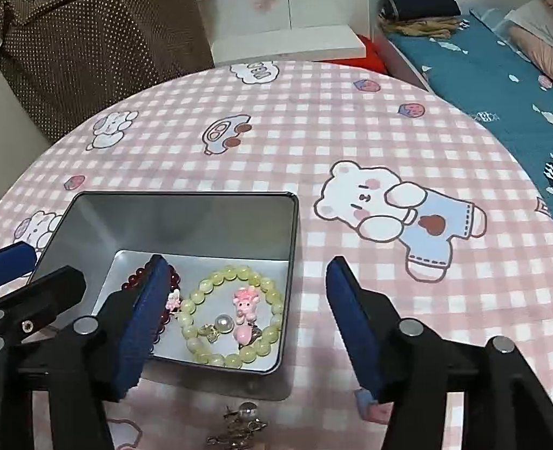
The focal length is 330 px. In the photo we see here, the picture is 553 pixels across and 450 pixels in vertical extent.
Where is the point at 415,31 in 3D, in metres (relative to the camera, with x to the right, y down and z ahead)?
(0.558, -0.713, 1.047)

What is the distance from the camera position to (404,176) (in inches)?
10.30

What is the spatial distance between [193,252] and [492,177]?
0.841ft

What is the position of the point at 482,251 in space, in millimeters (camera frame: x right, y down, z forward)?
(148, 24, 207)

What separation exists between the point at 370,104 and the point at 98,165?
0.30 meters

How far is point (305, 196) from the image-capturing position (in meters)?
0.26

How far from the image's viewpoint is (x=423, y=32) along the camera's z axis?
1.05 metres

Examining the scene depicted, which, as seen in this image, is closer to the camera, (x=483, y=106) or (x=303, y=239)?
(x=303, y=239)

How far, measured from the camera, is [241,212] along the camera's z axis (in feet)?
0.61

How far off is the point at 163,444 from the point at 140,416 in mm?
23

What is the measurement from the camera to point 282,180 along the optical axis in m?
0.27

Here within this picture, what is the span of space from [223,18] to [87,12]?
84.5 cm

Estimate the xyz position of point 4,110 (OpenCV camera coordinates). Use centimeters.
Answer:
(-78.1, -30.4, 68.1)

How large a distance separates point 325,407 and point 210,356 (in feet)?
0.23

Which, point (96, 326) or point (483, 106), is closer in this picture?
point (96, 326)

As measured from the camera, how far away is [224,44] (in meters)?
1.29

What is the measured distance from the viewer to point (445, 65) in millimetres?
918

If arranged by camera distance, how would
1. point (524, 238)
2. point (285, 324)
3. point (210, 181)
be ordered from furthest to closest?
point (210, 181) > point (524, 238) > point (285, 324)

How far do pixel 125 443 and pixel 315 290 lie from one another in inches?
6.04

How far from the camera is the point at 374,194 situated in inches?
9.96

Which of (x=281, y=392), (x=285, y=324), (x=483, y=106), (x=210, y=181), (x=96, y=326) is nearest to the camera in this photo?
(x=96, y=326)

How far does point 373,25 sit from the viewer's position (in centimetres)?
126.0

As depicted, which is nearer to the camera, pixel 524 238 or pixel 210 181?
pixel 524 238
